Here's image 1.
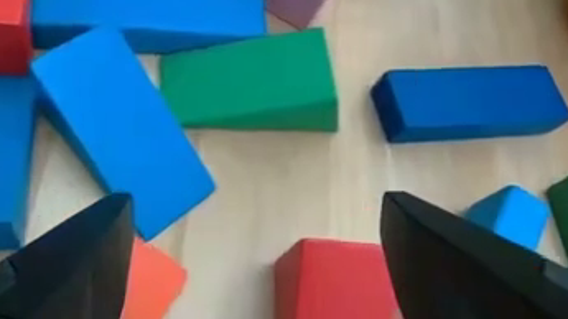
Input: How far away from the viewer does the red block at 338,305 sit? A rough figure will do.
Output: Depth: 15cm.
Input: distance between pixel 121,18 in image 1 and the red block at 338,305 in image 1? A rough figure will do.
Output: approx 11cm
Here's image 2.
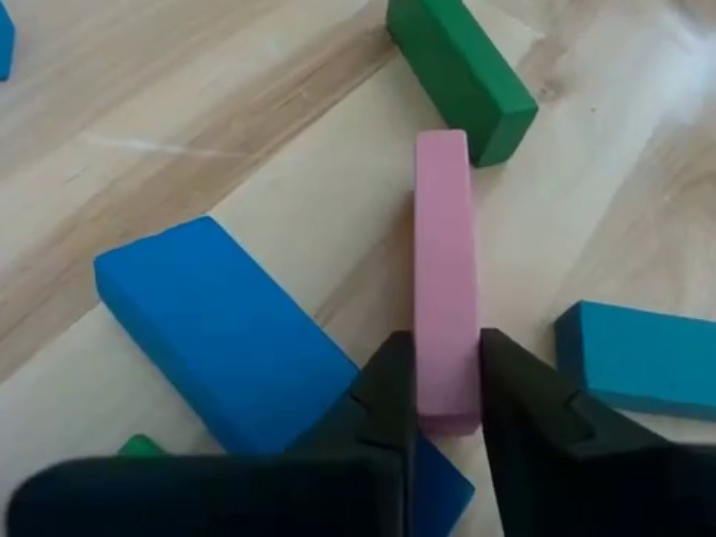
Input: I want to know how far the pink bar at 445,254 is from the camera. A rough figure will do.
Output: About 9cm.
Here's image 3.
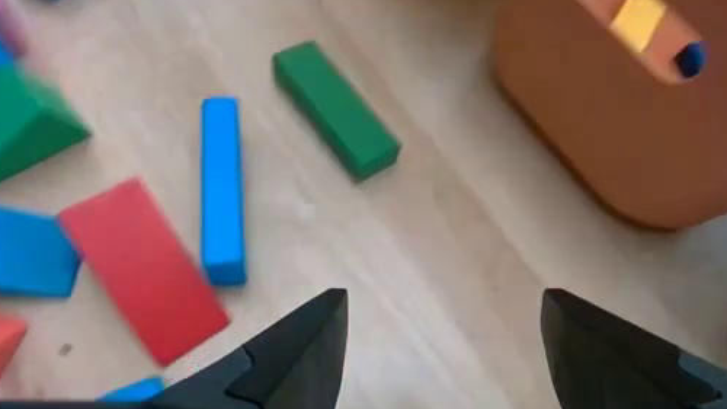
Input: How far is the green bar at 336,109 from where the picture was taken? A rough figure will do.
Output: About 22cm.
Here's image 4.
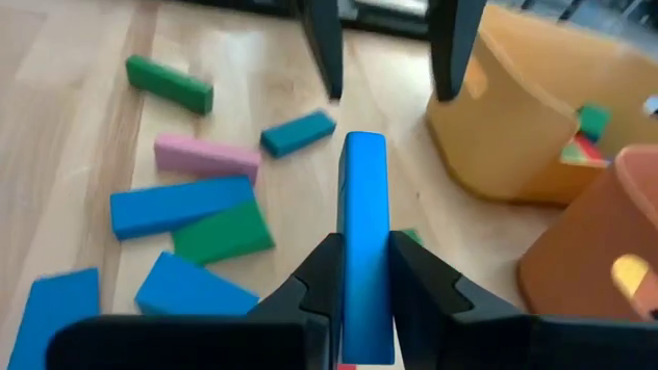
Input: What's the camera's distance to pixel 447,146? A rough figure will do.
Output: 35cm.
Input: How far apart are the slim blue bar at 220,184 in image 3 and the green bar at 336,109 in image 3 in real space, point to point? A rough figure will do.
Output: The distance is about 7cm.
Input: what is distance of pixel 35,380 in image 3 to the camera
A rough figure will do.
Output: The camera is 17cm from pixel 35,380 in image 3.
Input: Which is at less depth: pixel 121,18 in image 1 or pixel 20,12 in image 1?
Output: Going with pixel 20,12 in image 1.
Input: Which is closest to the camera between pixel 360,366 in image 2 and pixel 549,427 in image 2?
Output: I'd say pixel 549,427 in image 2.
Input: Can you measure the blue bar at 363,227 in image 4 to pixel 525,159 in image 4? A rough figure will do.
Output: The distance is about 23cm.
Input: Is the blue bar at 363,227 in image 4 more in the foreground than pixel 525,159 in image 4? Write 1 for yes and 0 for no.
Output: 1
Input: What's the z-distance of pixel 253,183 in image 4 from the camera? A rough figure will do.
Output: Roughly 26cm.
